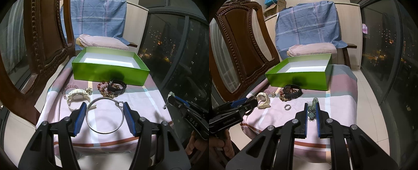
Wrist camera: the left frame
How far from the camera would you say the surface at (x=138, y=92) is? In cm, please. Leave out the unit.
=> 27.2
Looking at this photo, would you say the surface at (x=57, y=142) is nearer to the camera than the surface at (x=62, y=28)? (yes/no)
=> yes
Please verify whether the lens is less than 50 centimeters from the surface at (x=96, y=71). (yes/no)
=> yes
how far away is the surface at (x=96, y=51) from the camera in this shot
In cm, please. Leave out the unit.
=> 41.0
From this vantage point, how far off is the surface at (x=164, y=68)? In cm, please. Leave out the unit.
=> 72.1
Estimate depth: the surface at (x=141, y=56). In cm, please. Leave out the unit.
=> 118.3
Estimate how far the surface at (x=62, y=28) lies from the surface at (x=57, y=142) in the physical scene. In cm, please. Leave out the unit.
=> 35.8
